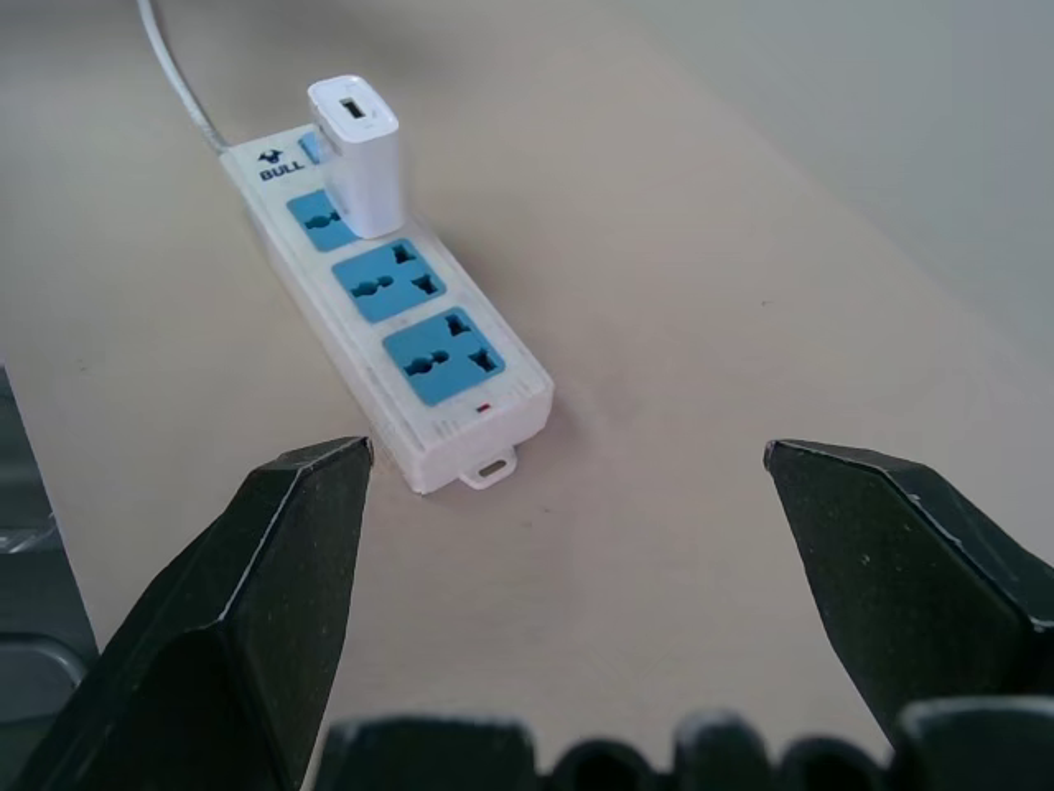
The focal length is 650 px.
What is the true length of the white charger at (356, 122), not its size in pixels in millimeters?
59 millimeters
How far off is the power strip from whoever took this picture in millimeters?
228 millimeters
